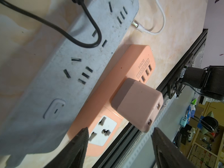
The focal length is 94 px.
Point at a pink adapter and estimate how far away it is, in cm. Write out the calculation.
Location: (138, 104)
Edge pixels: (127, 120), (146, 85)
Apparent span = sqrt((146 - 127)**2 + (120 - 85)**2) = 40 px
True span ~ 4.0 cm
Distance from the camera = focal length * true span / apparent span = 94 * 4.0 / 40 = 9.4 cm
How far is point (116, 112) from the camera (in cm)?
12.7
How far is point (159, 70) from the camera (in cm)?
24.6
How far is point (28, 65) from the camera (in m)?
0.082
